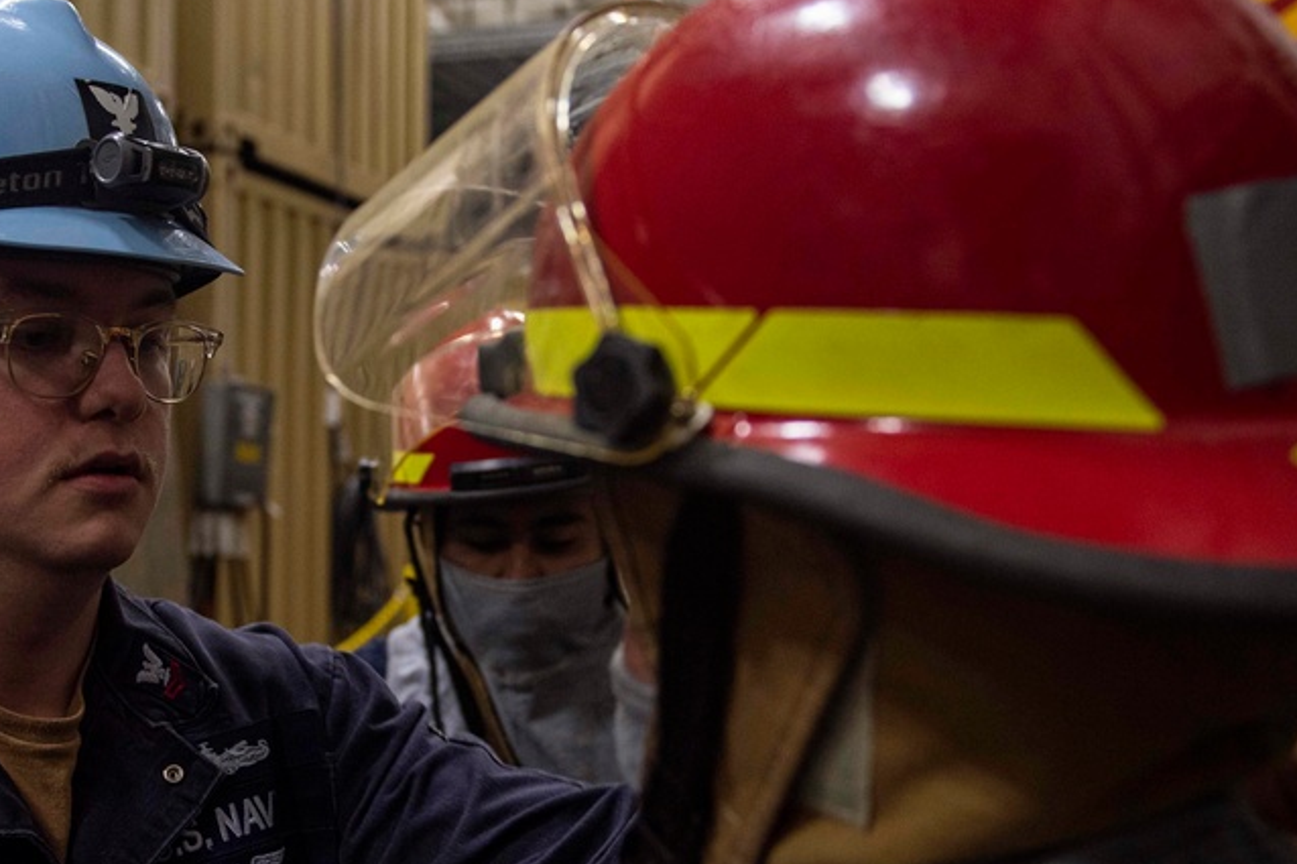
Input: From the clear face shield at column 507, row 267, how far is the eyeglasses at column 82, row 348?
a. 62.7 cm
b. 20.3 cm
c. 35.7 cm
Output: c
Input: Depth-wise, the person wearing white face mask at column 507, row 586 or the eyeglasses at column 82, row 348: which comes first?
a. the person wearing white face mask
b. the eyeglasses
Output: b
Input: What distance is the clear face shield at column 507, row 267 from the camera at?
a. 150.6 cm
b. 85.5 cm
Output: b
